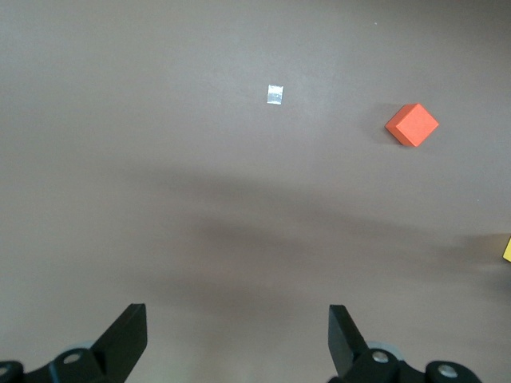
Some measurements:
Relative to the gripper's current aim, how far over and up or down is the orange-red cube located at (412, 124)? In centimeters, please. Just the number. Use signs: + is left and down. [-25.4, -14.6]
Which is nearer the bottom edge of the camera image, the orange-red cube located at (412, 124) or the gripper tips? the gripper tips
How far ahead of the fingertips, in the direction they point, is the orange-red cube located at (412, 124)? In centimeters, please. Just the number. 33.7
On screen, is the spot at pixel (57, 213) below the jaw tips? no
